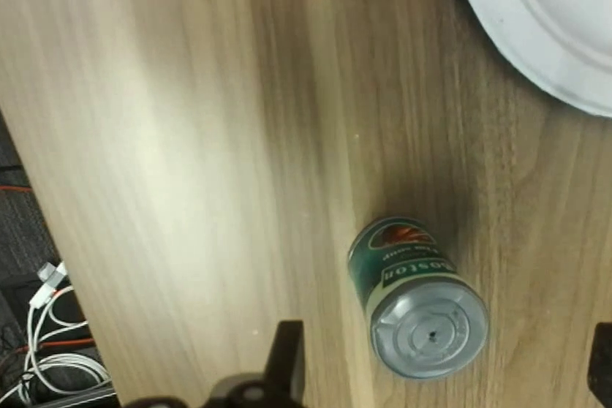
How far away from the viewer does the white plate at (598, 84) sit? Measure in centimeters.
21.2 centimeters
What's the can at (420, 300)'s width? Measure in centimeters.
4.1 centimeters
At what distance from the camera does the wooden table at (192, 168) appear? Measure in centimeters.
22.4 centimeters
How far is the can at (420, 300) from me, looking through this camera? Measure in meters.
0.193 meters
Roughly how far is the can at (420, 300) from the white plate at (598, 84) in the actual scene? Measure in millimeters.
113 millimeters
